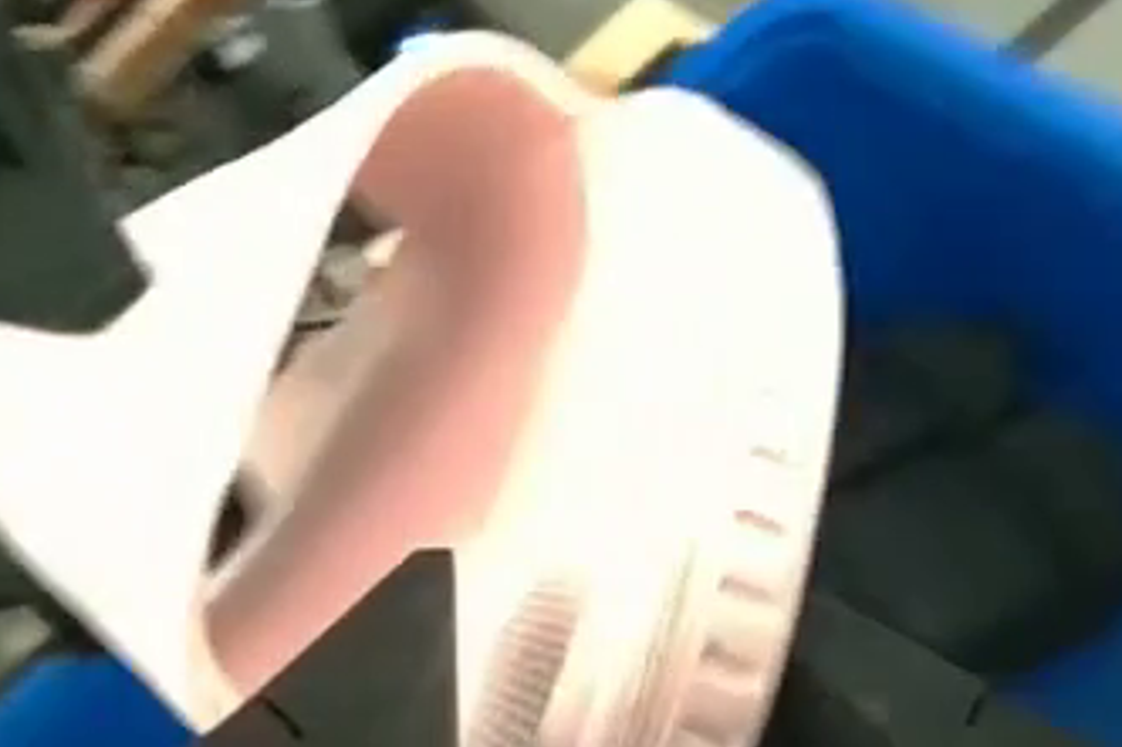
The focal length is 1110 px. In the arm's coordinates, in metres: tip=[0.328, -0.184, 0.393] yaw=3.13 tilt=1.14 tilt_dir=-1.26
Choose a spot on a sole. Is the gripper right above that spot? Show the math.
Sole: at (664, 539)
Where the gripper would land: (611, 592)
Gap right in the picture ≈ 0.013 m
Gap up in the picture ≈ -0.007 m, ignoring height (the point only appears above the landing spot because of the viewpoint)
Picture right, in the arm's axes = (cos(yaw), sin(yaw)) = (cos(3.13), sin(3.13)) = (-1.000, 0.012)
Picture up, in the arm's axes = (-sin(yaw), cos(yaw)) = (-0.012, -1.000)
Move = gap right × picture right + gap up × picture up = 0.013 × (-1.000, 0.012) + (-0.007) × (-0.012, -1.000) = (-0.013, 0.007) m
Target = tip + move = (0.328, -0.184) + (-0.013, 0.007) = (0.315, -0.177) m
Distance to move = √((-0.013)² + 0.007²) = 0.015 m
Lined up (within 0.02 m)? 0.015 < 0.02, so yes
